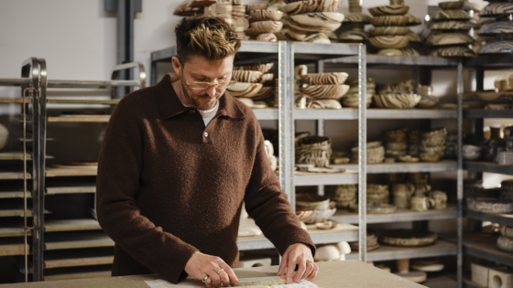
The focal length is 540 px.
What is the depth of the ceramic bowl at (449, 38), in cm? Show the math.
Edges: (426, 41), (472, 38)
Physical size ~ 28.7 cm
Size in pixels = sqrt((472 - 426)**2 + (41 - 38)**2) = 46 px
Depth = focal length * physical size / size in pixels = 540 * 28.7 / 46 = 336.9 cm
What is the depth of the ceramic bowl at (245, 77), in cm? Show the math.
Edges: (232, 75), (261, 77)
Physical size ~ 13.9 cm
Size in pixels = sqrt((261 - 232)**2 + (77 - 75)**2) = 29 px
Depth = focal length * physical size / size in pixels = 540 * 13.9 / 29 = 258.8 cm
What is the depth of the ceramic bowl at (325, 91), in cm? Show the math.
Edges: (301, 91), (348, 90)
Physical size ~ 23.7 cm
Size in pixels = sqrt((348 - 301)**2 + (91 - 90)**2) = 47 px
Depth = focal length * physical size / size in pixels = 540 * 23.7 / 47 = 272.3 cm
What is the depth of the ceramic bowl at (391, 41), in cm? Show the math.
Edges: (369, 41), (409, 41)
Physical size ~ 24.7 cm
Size in pixels = 409 - 369 = 40 px
Depth = focal length * physical size / size in pixels = 540 * 24.7 / 40 = 333.4 cm
